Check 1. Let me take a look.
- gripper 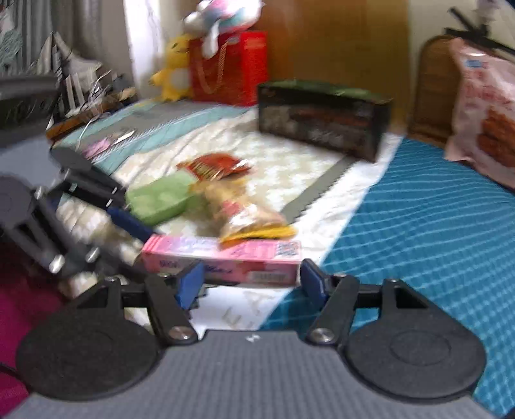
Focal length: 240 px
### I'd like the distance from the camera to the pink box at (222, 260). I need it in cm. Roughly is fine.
15

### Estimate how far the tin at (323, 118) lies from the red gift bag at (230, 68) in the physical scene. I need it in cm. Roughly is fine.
32

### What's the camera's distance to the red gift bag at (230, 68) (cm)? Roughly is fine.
50

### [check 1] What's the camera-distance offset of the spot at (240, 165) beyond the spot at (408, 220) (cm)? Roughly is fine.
9

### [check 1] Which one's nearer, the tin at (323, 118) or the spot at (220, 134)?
tin at (323, 118)

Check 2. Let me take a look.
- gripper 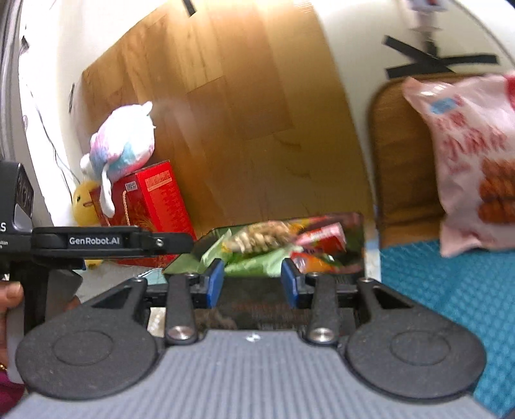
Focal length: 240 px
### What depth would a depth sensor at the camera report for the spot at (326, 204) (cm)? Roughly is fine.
38

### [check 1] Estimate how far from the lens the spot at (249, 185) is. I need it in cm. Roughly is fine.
25

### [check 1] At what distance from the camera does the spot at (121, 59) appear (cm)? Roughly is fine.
69

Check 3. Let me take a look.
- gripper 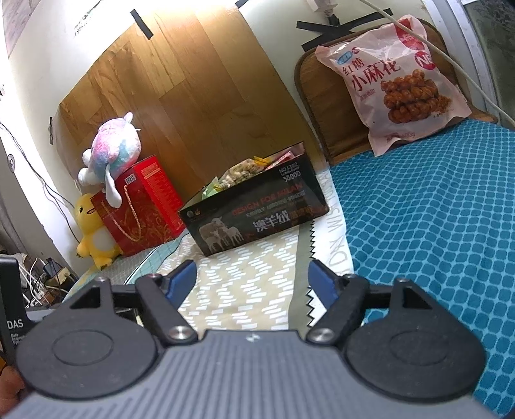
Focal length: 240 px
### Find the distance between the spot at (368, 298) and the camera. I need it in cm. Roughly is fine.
8

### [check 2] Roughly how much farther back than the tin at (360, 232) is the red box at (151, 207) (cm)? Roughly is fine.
19

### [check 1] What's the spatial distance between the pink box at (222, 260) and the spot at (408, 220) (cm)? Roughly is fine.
16

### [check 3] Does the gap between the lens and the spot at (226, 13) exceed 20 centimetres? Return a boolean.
True

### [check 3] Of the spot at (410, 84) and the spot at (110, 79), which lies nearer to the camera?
spot at (410, 84)

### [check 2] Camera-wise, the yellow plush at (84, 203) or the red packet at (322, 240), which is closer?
red packet

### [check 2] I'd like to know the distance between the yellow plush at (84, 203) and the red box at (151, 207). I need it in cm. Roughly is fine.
23

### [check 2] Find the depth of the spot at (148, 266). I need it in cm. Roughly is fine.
45

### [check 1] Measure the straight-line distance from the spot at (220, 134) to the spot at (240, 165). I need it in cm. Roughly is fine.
13

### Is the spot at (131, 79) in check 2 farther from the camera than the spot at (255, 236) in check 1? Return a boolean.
True

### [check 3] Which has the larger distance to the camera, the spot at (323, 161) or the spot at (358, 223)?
spot at (323, 161)

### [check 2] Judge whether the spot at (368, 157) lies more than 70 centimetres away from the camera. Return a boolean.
False

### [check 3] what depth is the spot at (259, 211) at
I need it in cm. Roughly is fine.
31

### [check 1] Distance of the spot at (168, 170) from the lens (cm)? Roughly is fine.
29

